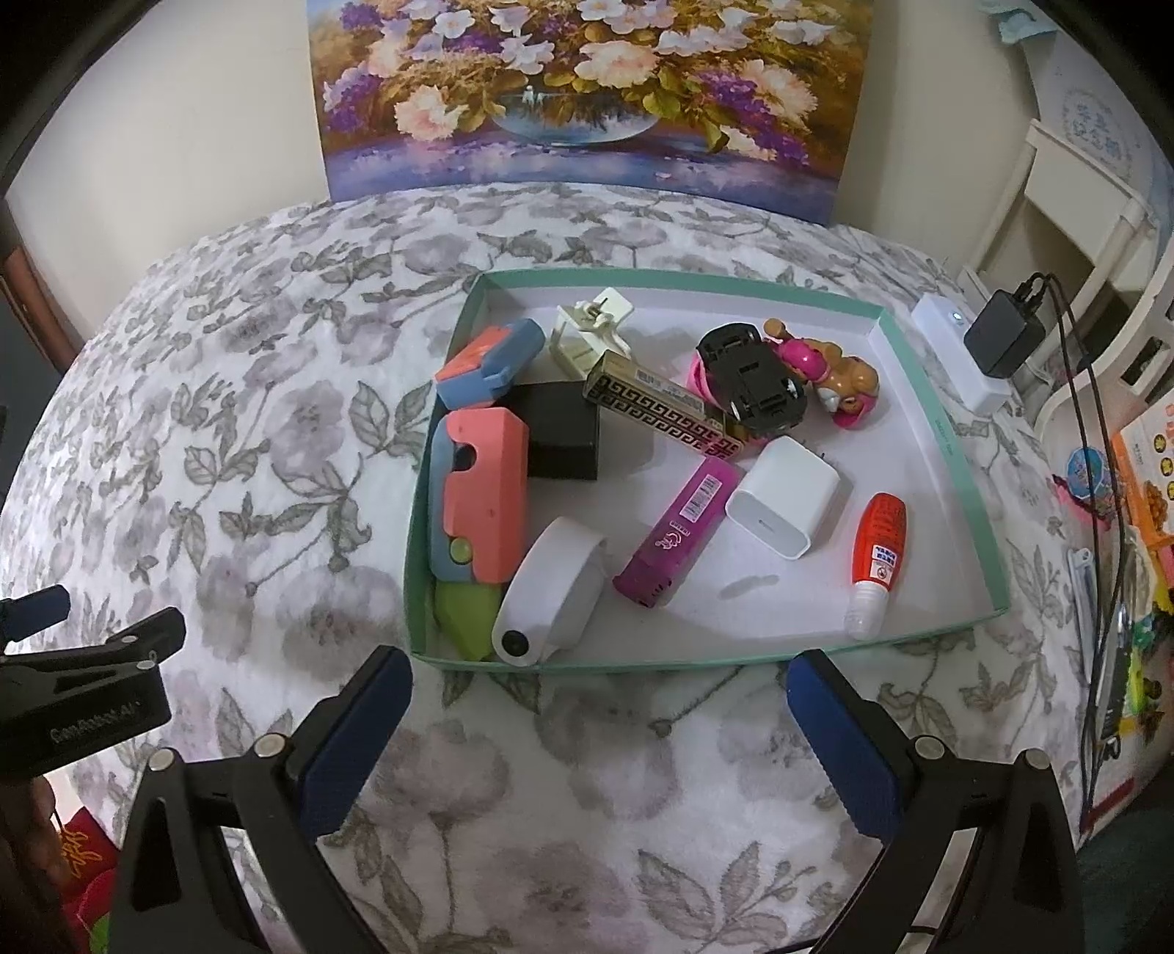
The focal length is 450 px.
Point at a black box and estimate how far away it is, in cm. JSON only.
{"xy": [560, 419], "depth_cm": 19.7}
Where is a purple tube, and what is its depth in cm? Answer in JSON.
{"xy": [687, 525], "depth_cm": 19.6}
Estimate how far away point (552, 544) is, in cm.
15.4
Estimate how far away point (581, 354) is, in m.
0.235
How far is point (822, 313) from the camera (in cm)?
27.3
